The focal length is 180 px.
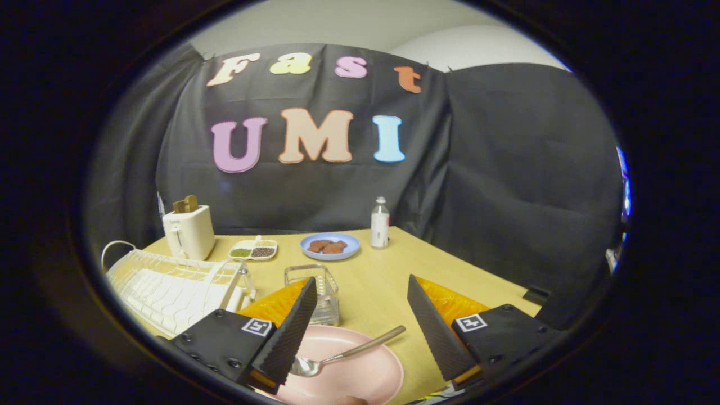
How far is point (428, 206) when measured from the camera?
3.595 ft

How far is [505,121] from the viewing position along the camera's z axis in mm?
707

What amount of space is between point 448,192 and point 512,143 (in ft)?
1.880

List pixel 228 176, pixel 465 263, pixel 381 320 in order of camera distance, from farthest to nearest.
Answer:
pixel 228 176 > pixel 465 263 > pixel 381 320

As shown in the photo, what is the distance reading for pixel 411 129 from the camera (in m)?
1.035

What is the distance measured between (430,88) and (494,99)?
1.640ft

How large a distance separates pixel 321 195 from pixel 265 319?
87.7 centimetres

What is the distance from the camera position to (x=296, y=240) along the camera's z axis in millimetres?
662

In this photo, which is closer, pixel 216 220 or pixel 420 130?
pixel 216 220

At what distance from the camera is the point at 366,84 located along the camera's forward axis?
0.871 metres

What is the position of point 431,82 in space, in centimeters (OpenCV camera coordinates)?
(51.5, -112.3, 101.6)

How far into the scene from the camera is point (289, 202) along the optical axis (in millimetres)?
858

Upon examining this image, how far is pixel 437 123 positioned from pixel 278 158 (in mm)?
1028

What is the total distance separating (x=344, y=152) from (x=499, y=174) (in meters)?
0.864

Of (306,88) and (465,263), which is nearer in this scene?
(465,263)

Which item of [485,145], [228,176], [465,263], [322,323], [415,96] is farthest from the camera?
[415,96]

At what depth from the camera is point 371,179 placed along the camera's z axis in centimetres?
99.6

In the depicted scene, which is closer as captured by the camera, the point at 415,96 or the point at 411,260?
the point at 411,260

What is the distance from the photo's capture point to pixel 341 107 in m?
0.852

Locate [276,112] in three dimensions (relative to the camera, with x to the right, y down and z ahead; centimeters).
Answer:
(-44.4, -56.4, 72.4)

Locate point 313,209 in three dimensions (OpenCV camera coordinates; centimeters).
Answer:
(-26.2, -0.3, 91.7)

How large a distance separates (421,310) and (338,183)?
2.925 feet

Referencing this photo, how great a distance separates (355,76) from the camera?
82.7 cm
